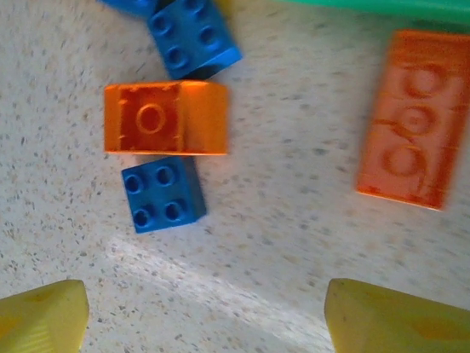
If I poke the right side of the long orange brick seen at (410, 118), as seen in the image, does it move closer to the orange square brick seen at (165, 118)?
yes

In which direction, rightward or leftward from the camera, would a sideways sweep of the orange square brick seen at (165, 118) bring it into contact with the long orange brick seen at (410, 118)?
rightward

